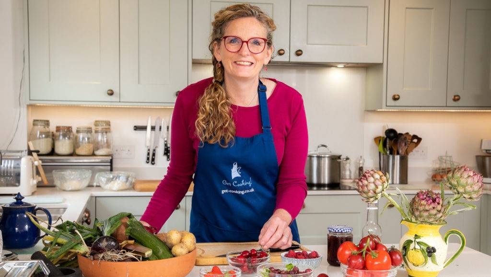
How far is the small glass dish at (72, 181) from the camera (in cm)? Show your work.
Edge pixels: (52, 178), (91, 178)
Actual size ~ 24.2 cm
Size in pixels = 91 - 52 = 39 px
Focal length ~ 500 px
Distance from the camera = focal length * actual size / size in pixels = 500 * 24.2 / 39 = 310.3 cm
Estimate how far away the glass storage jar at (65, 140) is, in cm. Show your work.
Edge pixels: (63, 125), (63, 155)
Actual size ~ 20.2 cm
Size in pixels = 155 - 125 = 30 px
Distance from the camera = focal length * actual size / size in pixels = 500 * 20.2 / 30 = 336.7 cm
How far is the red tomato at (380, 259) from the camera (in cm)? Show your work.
Edge pixels: (365, 260), (391, 260)
Actual size ~ 6.4 cm
Size in pixels = 391 - 365 = 26 px
Distance from the camera = focal length * actual size / size in pixels = 500 * 6.4 / 26 = 123.1 cm
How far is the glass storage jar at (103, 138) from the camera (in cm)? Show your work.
Edge pixels: (103, 120), (103, 155)
Actual size ~ 25.1 cm
Size in pixels = 155 - 120 = 35 px
Distance from the camera = focal length * actual size / size in pixels = 500 * 25.1 / 35 = 358.6 cm
